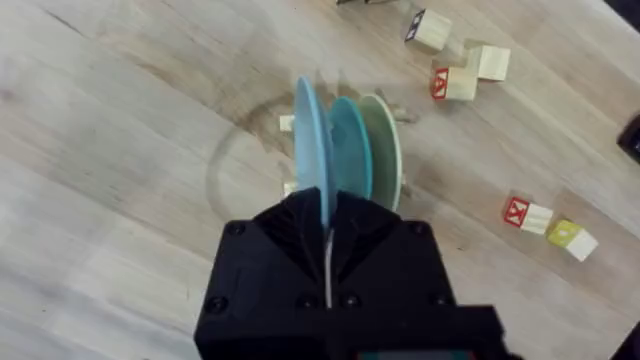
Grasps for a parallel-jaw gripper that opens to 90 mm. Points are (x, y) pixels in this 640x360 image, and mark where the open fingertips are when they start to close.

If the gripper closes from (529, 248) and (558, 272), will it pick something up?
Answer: No

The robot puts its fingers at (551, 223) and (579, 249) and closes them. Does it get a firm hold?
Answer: Yes

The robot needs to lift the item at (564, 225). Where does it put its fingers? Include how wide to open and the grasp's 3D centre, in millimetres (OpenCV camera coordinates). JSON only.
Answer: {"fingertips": [[544, 258], [584, 215]], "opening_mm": 68, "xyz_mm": [282, 74, 429]}

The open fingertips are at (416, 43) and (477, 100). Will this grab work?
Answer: No

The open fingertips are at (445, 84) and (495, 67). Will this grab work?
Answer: No

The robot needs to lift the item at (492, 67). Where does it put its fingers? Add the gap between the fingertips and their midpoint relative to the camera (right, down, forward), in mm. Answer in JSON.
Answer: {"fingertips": [[452, 116], [476, 32]], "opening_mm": 87, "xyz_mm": [143, -102, 375]}

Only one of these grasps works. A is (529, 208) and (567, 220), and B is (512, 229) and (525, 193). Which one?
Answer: B

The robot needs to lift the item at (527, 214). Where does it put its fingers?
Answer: [[515, 236], [535, 190]]

